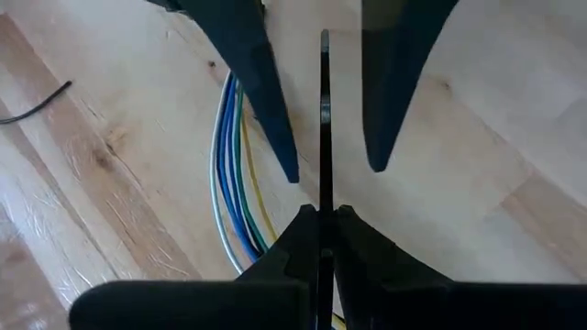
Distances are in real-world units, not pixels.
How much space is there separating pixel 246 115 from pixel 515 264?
0.545 ft

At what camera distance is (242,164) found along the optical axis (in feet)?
0.59

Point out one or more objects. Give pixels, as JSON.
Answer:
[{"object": "cables", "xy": [229, 165]}]

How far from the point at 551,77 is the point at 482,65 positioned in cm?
3.4

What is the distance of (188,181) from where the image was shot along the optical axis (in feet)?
0.61

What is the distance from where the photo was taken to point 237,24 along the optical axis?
0.08 meters

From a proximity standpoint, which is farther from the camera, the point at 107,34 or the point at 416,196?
the point at 107,34

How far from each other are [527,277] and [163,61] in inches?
9.68

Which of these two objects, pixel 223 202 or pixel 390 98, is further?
pixel 223 202

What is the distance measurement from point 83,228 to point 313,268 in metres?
0.20

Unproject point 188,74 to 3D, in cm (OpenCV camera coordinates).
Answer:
(-7.0, -6.1, 19.5)

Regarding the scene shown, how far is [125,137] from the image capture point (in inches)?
7.80

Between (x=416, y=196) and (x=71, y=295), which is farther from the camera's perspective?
(x=71, y=295)

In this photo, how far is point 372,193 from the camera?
0.16 meters

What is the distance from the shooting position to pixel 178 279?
180mm

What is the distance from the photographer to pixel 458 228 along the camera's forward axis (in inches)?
6.06

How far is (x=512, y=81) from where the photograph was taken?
0.516 feet

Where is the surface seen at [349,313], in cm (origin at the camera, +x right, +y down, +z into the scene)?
(1.4, 3.8, 7.6)
